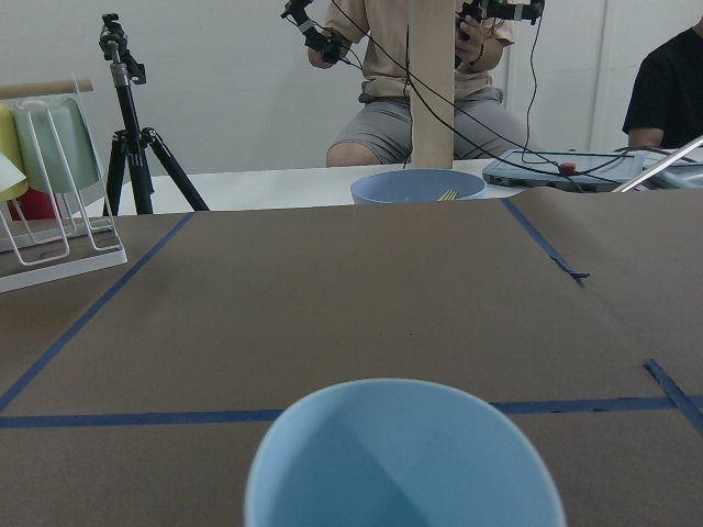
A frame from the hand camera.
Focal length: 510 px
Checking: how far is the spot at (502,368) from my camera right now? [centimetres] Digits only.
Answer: 32.4
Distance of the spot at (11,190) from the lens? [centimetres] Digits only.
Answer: 49.7
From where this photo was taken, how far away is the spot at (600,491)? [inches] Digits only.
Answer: 9.2
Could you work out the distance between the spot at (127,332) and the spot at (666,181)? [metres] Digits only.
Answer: 0.969
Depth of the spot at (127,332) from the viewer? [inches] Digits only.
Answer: 15.4
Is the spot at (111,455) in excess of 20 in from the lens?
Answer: nope
